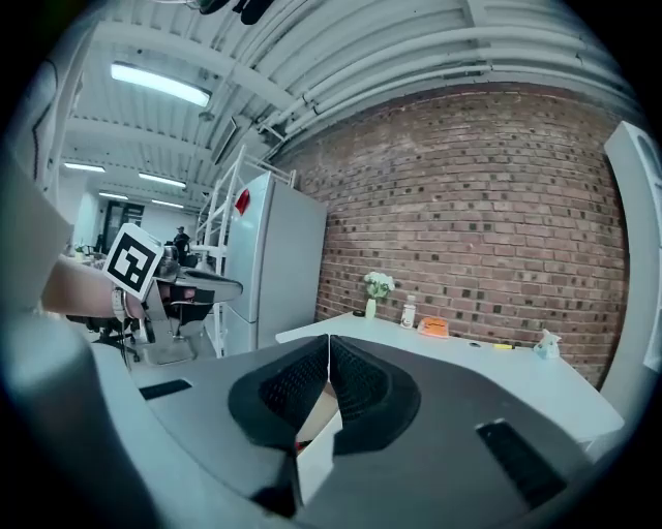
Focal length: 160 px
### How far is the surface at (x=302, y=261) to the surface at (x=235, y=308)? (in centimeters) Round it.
53

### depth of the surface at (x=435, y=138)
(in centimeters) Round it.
75

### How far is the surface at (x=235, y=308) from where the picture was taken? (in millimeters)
875

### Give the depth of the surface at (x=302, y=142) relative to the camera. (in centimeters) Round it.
164

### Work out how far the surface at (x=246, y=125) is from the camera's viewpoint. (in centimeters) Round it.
143

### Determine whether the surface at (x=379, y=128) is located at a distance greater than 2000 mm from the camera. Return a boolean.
False

